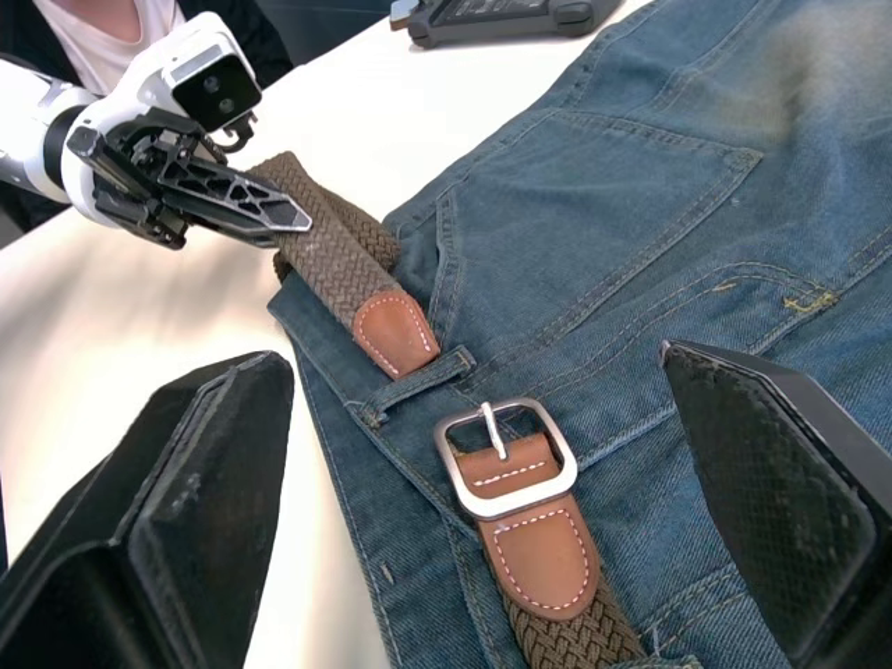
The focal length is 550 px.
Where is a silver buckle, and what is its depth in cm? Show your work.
Pixel: (481, 508)
Endpoints: (450, 477), (559, 433)
Apparent span = √((559 − 450)² + (477 − 433)²) = 118 px
Physical span ≈ 3.9 cm
Distance from the camera = focal length × physical span ÷ apparent span = 550 × 3.9 ÷ 118 = 18.2 cm
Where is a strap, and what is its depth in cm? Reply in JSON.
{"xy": [329, 257], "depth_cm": 25.7}
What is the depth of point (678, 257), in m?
0.254
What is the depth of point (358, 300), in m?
0.249
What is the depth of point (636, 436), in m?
0.188
